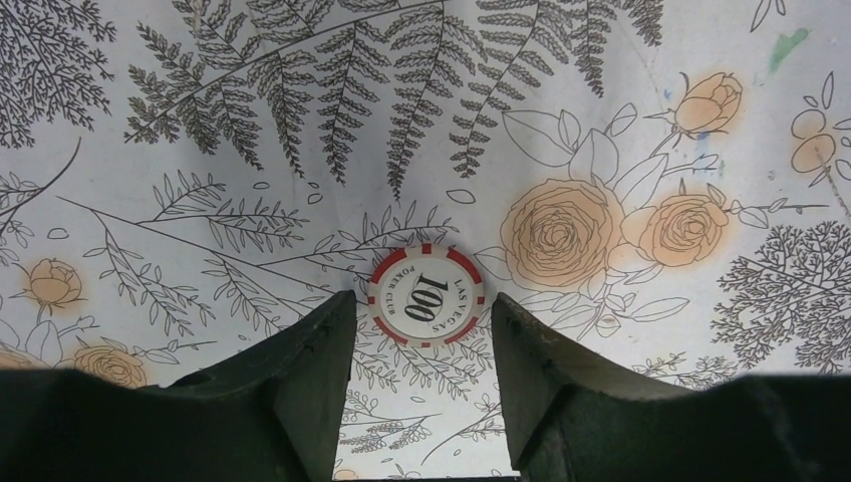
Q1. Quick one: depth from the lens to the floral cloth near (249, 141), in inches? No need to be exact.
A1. 5 inches from the camera.

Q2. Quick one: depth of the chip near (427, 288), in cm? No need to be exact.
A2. Approximately 15 centimeters.

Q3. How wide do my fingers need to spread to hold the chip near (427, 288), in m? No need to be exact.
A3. 0.04 meters or so.

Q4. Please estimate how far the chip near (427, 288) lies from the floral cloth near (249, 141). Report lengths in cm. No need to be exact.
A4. It comes to 7 centimeters.

